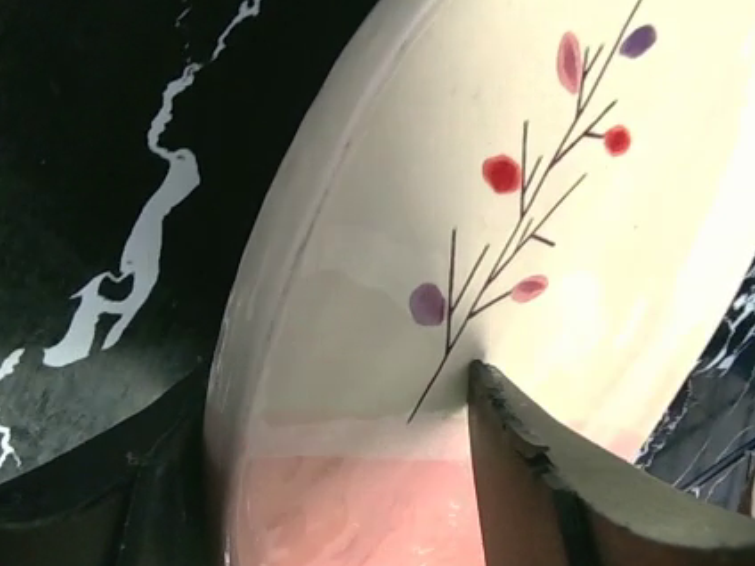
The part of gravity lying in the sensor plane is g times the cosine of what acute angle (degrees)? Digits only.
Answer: 47
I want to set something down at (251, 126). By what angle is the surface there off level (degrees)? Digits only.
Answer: 0
